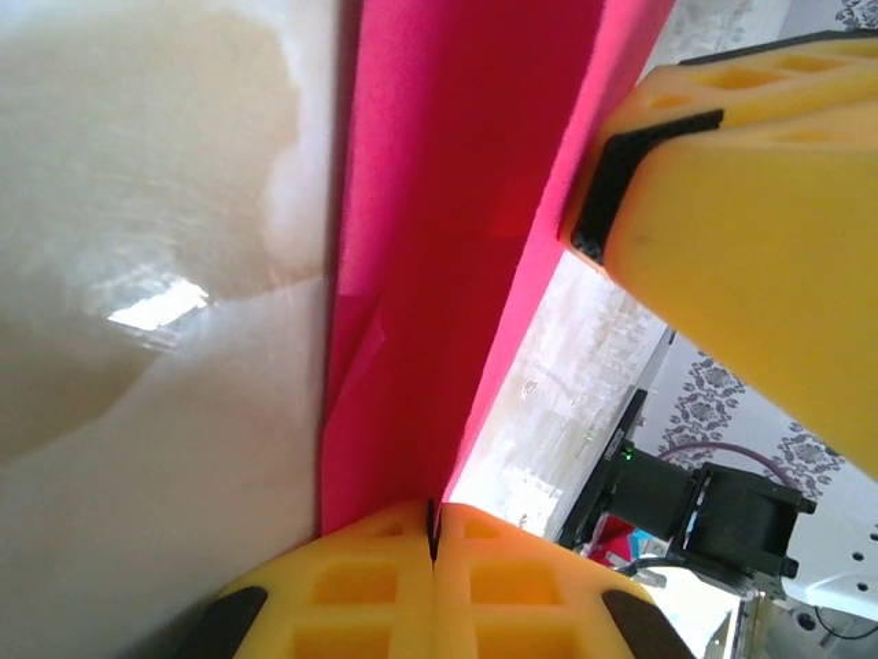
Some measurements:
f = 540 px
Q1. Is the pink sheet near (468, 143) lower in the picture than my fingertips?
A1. no

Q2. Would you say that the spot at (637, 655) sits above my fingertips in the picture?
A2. no

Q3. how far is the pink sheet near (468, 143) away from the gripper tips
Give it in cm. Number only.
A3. 6.6

